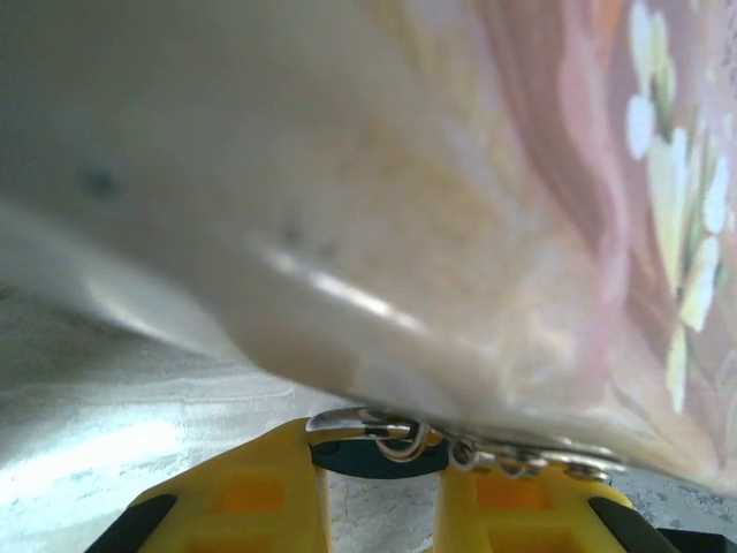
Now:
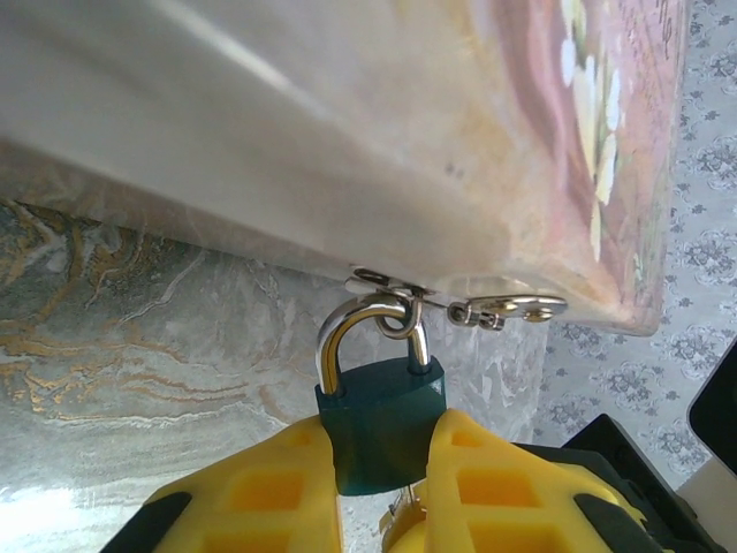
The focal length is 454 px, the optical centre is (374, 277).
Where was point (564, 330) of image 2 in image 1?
hidden
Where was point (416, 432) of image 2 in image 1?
on the gripper
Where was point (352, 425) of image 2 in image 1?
moved
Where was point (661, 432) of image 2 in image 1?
out of view
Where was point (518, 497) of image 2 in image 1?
on the gripper
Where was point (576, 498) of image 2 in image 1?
on the gripper
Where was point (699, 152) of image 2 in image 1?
out of view
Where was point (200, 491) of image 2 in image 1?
on the gripper
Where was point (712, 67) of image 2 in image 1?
out of view
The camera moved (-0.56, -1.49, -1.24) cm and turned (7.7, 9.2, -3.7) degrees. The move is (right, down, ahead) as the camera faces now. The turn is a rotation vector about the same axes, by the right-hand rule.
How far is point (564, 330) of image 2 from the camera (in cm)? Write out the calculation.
Same point in image 1: hidden, so can't triangulate
Estimated depth ~ 61.6 cm
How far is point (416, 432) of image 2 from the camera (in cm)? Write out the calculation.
Same point in image 1: it moves with the camera, so can't triangulate
Estimated depth ~ 8.6 cm
